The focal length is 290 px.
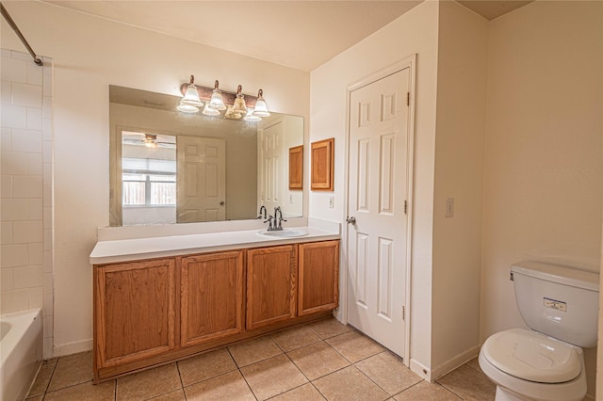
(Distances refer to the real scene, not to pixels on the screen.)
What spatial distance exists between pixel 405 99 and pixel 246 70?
1500 millimetres

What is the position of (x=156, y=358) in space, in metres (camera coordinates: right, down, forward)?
(-0.98, 1.07, 1.93)

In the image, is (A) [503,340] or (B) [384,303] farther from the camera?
(B) [384,303]

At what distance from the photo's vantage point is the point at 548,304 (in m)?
1.59

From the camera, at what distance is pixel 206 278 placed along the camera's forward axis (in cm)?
201

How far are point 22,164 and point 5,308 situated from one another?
96 centimetres

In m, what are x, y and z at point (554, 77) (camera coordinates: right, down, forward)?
(1.55, -0.75, 1.75)

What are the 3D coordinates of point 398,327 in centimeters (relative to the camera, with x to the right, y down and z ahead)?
(70, 92, 207)

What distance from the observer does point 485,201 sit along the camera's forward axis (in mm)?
2078

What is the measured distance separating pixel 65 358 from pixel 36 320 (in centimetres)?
36

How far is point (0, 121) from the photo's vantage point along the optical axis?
1.84 meters

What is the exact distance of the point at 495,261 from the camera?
2039mm

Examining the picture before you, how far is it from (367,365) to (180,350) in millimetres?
1314

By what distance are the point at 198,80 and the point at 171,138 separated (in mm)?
552

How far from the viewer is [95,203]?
210 centimetres

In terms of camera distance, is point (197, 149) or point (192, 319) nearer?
point (192, 319)

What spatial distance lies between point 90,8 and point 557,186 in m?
3.28

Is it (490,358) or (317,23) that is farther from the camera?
(317,23)

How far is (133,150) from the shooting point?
7.30ft

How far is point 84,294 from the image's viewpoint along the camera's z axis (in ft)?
6.86

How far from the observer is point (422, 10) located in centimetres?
186
